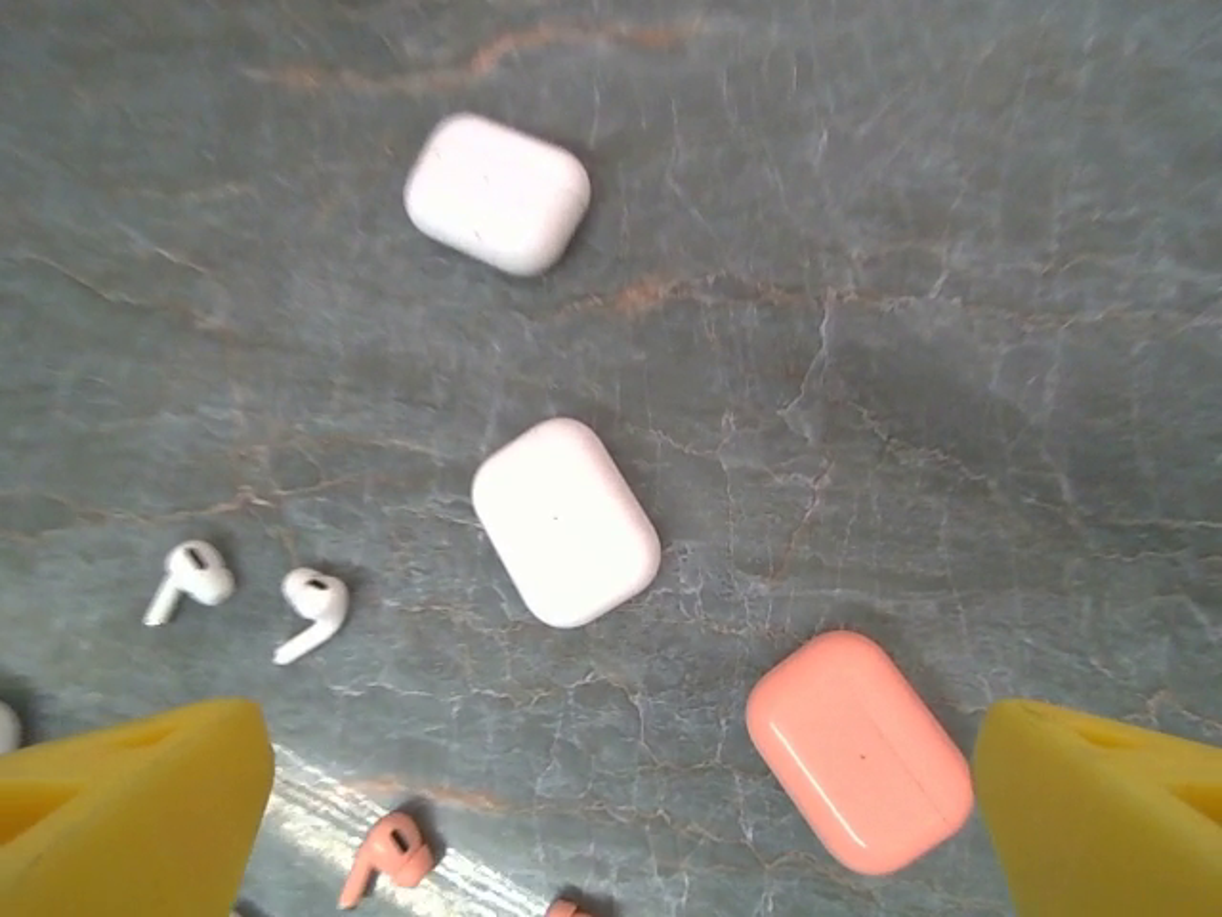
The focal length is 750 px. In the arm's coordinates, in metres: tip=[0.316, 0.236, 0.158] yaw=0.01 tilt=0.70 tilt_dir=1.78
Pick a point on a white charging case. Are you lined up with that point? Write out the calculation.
White charging case: at (569, 533)
Where the gripper would land, going straight down: (695, 669)
Error right in the image ≈ -0.035 m
Error up in the image ≈ 0.039 m
Image right, in the arm's axes = (cos(yaw), sin(yaw)) = (cos(0.01), sin(0.01)) = (1.000, 0.010)
Image up, in the arm's axes = (-sin(yaw), cos(yaw)) = (-0.010, 1.000)
Move = error right · image right + error up · image up = -0.035 · (1.000, 0.010) + 0.039 · (-0.010, 1.000) = (-0.035, 0.039) m
New position = tip + move = (0.316, 0.236) + (-0.035, 0.039) = (0.281, 0.275) m
Length of the move = √((-0.035)² + 0.039²) = 0.052 m
Lined up (within 0.02 m)? 0.052 ≥ 0.02, so no
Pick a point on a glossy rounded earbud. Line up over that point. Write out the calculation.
Glossy rounded earbud: at (392, 851)
Where the gripper would land, going straight down: (695, 669)
Error right in the image ≈ -0.089 m
Error up in the image ≈ -0.052 m
Image right, in the arm's axes = (cos(yaw), sin(yaw)) = (cos(0.01), sin(0.01)) = (1.000, 0.010)
Image up, in the arm's axes = (-sin(yaw), cos(yaw)) = (-0.010, 1.000)
Move = error right · image right + error up · image up = -0.089 · (1.000, 0.010) + (-0.052) · (-0.010, 1.000) = (-0.088, -0.053) m
New position = tip + move = (0.316, 0.236) + (-0.088, -0.053) = (0.228, 0.183) m
Length of the move = √((-0.088)² + (-0.053)²) = 0.103 m
Lined up already (within 0.02 m)? 0.103 ≥ 0.02, so no
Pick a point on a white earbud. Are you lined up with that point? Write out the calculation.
White earbud: at (316, 593)
Where the gripper would land, going straight down: (695, 669)
Error right in the image ≈ -0.117 m
Error up in the image ≈ 0.022 m
Image right, in the arm's axes = (cos(yaw), sin(yaw)) = (cos(0.01), sin(0.01)) = (1.000, 0.010)
Image up, in the arm's axes = (-sin(yaw), cos(yaw)) = (-0.010, 1.000)
Move = error right · image right + error up · image up = -0.117 · (1.000, 0.010) + 0.022 · (-0.010, 1.000) = (-0.117, 0.021) m
New position = tip + move = (0.316, 0.236) + (-0.117, 0.021) = (0.199, 0.257) m
Length of the move = √((-0.117)² + 0.021²) = 0.119 m
Lined up (within 0.02 m)? 0.119 ≥ 0.02, so no
